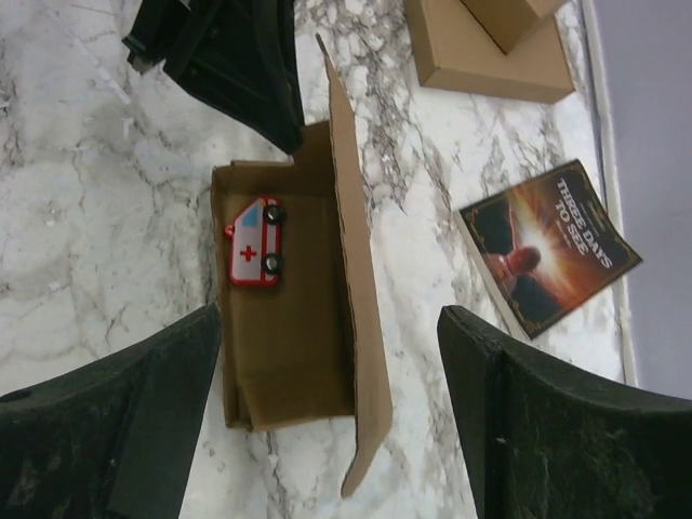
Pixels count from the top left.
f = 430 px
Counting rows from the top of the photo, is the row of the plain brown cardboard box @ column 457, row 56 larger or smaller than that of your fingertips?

Smaller.

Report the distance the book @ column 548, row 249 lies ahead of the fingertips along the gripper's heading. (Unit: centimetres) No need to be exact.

About 22 centimetres.

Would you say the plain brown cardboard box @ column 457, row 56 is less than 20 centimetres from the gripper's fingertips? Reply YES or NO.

NO.

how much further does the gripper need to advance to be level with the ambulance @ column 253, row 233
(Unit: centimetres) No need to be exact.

About 14 centimetres.

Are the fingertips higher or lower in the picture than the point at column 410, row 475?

Higher.

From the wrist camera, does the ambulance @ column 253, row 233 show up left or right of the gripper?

Left.

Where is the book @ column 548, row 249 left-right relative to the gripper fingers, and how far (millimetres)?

Right by 225 millimetres.

